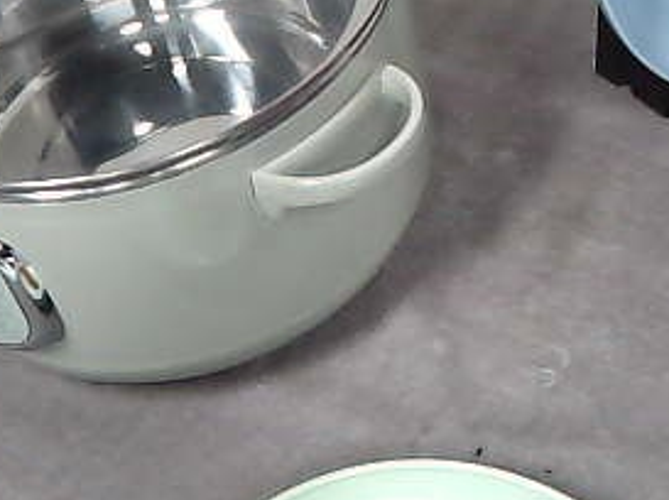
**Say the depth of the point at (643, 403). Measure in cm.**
45.2 cm.

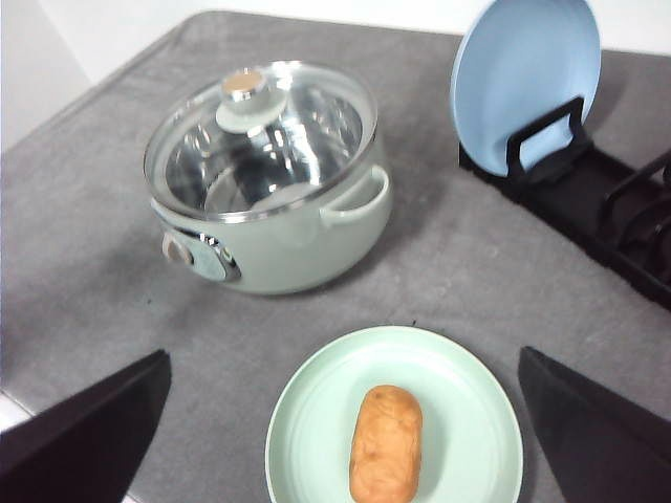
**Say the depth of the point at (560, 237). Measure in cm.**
49.5 cm.

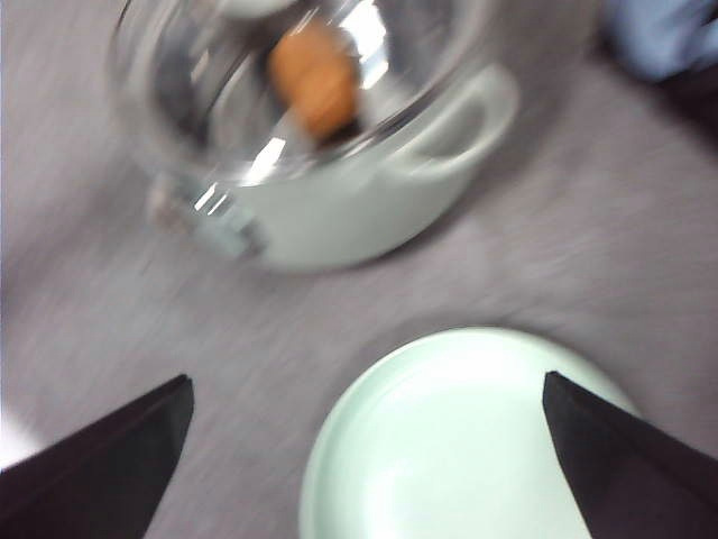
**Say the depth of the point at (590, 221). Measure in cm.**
36.7 cm.

